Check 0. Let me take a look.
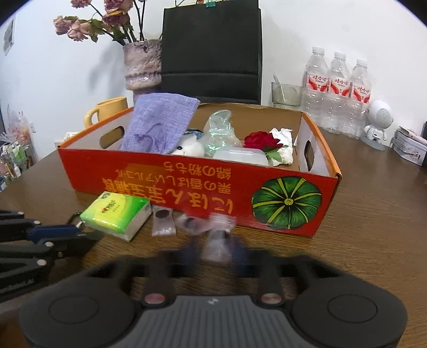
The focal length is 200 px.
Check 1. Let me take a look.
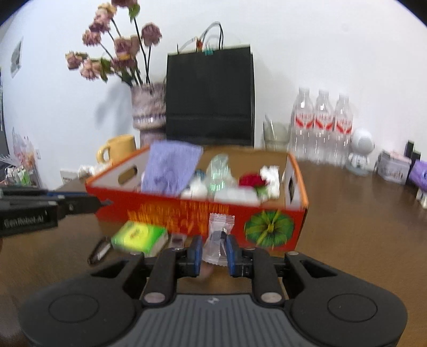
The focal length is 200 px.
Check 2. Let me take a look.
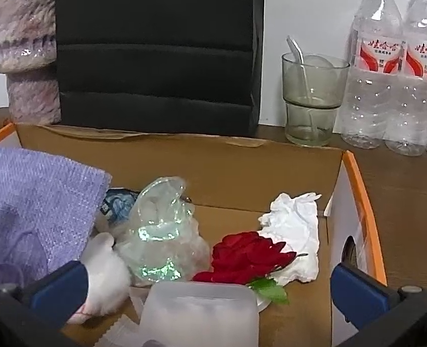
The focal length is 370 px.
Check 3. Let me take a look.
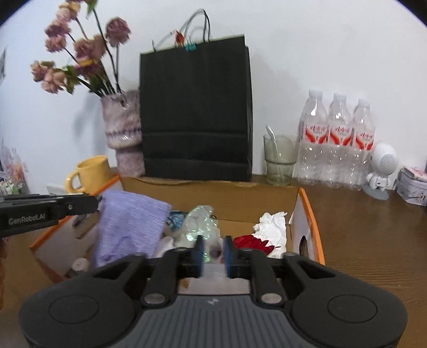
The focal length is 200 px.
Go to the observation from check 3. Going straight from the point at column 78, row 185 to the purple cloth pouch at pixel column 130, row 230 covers 42.1 cm.
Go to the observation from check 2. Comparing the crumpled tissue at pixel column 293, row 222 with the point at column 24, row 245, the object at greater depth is the crumpled tissue at pixel column 293, row 222.
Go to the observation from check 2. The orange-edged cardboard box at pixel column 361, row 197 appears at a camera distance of 23.9 cm.
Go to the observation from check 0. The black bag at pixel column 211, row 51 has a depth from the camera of 38.2 cm.
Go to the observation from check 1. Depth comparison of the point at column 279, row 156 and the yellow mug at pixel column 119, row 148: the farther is the yellow mug at pixel column 119, row 148.
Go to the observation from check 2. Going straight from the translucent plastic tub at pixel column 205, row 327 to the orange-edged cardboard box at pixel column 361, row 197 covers 13.4 cm.
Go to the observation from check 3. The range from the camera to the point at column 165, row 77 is 37.1 cm.
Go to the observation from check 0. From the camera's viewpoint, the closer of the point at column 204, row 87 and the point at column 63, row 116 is the point at column 204, row 87.
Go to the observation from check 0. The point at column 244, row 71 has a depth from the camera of 38.6 cm.
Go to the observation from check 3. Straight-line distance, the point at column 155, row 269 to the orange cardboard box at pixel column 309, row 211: 20.5 cm.
